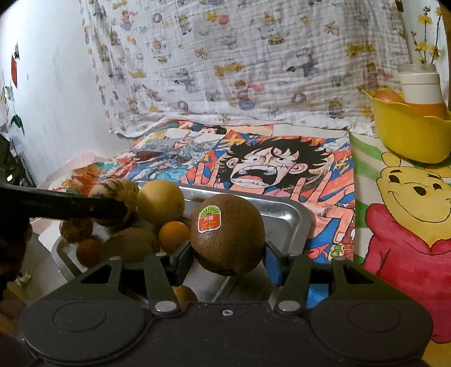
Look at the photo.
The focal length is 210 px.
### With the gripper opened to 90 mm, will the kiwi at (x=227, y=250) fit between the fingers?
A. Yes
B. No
A

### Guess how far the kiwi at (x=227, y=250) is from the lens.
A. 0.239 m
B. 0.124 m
B

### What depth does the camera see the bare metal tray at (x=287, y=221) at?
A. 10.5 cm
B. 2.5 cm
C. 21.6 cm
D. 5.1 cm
C

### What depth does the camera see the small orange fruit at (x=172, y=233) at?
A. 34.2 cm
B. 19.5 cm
B

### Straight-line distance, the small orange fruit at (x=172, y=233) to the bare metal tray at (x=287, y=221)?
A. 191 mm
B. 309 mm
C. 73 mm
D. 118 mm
D

